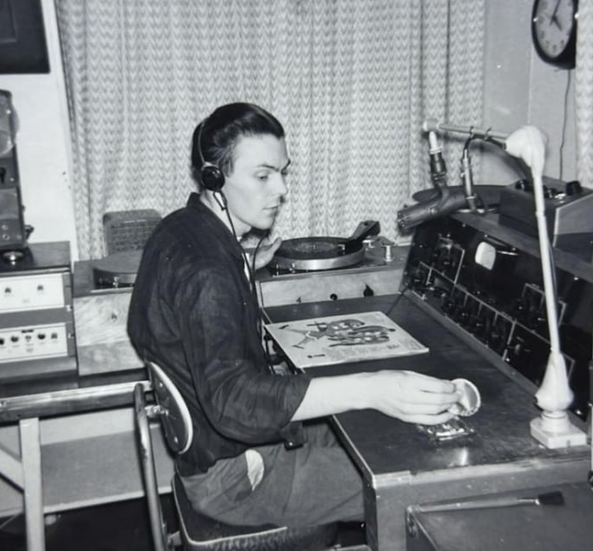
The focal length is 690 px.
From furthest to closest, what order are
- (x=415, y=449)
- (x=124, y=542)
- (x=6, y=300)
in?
(x=124, y=542), (x=6, y=300), (x=415, y=449)

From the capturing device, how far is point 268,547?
1.42 metres

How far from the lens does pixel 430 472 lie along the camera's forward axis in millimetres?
1133

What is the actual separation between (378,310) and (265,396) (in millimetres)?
774

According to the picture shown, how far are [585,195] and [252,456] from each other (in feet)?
2.93

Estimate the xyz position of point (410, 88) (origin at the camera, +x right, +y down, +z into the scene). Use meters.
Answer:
(0.42, -0.69, 2.54)

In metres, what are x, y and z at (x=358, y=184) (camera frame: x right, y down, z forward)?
(0.23, -0.34, 2.63)

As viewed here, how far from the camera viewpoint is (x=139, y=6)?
89.6 inches

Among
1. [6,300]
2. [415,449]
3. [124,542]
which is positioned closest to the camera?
[415,449]

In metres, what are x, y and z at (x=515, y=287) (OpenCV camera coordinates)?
(0.48, 0.03, 1.52)

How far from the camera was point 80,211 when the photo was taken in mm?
2374

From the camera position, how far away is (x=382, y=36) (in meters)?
2.49

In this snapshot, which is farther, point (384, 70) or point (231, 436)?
point (384, 70)

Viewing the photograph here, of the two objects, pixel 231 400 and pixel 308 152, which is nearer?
pixel 231 400

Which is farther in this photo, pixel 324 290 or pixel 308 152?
pixel 308 152

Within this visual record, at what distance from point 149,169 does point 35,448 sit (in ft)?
3.40

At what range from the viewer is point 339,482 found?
149cm

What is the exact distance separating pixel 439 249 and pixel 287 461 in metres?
0.74

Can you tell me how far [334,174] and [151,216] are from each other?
2.32ft

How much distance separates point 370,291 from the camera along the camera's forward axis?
2.13m

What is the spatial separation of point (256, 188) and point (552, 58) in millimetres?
1167

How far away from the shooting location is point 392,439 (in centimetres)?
125

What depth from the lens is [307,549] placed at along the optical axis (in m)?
1.48
